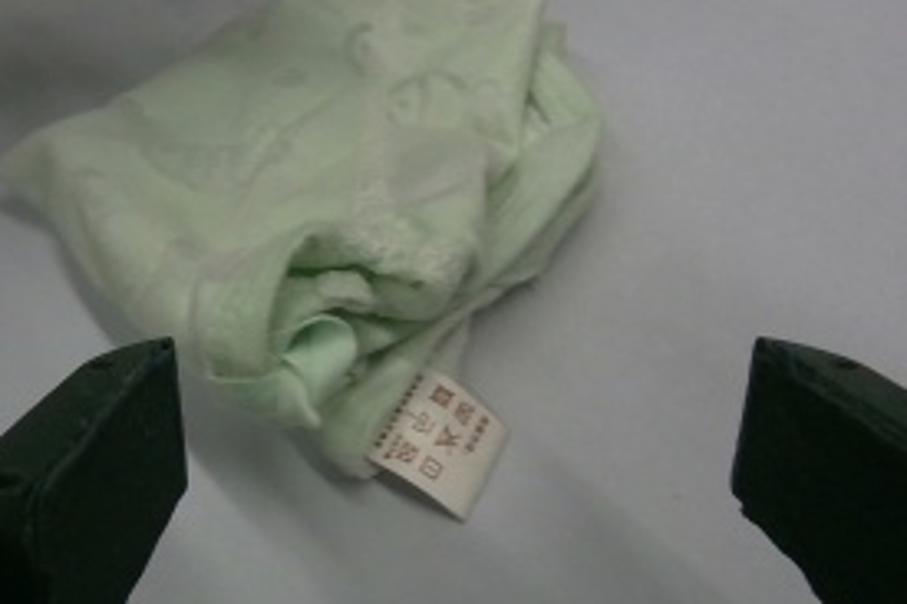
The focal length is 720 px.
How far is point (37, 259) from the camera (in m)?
0.161
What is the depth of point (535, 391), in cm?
14.1
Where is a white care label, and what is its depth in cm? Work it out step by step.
Position in the image: (440, 443)
Endpoints: (398, 413), (490, 471)
Size in pixels = sqrt((490 - 398)^2 + (471 - 413)^2) = 109 px
Actual size ≈ 2.0 cm
Depth = focal length * actual size / size in pixels = 720 * 2.0 / 109 = 13.2 cm
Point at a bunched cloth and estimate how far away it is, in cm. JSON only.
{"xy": [324, 179], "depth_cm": 14.8}
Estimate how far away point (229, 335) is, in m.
0.108
